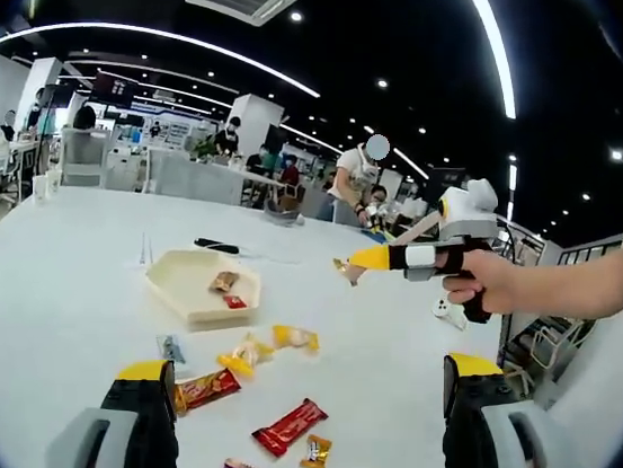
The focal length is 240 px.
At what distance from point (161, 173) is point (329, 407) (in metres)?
1.07

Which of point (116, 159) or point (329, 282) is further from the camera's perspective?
point (116, 159)

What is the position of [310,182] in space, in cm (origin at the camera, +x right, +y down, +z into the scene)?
(-2.1, -110.4, 500.6)

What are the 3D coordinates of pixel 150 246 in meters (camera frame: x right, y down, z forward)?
(-0.370, 0.023, 0.459)

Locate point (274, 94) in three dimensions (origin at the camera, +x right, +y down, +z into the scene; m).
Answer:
(-0.865, -3.385, 5.005)

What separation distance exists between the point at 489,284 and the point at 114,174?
2644mm

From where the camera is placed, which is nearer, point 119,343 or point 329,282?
point 119,343

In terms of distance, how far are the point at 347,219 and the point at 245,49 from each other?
342.1cm

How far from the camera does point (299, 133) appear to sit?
5.61 meters

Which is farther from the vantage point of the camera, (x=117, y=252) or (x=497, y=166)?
(x=497, y=166)

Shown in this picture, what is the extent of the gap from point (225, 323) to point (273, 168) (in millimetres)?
4125

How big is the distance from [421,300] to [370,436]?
608mm

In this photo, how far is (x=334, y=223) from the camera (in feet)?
5.14

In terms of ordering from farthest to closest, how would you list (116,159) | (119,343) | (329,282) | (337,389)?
1. (116,159)
2. (329,282)
3. (337,389)
4. (119,343)

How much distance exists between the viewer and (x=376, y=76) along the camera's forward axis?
10.214ft

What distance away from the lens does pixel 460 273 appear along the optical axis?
0.24m

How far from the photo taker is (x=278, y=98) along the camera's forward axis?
16.765ft

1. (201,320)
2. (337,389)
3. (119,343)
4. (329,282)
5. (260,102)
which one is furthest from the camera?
(260,102)

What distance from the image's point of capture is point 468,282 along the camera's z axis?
0.759 ft

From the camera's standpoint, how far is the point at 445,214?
0.837 feet

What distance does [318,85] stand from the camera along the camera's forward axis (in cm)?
403.2

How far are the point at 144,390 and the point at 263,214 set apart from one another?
1.10 meters

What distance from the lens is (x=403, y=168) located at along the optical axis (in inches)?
228.23
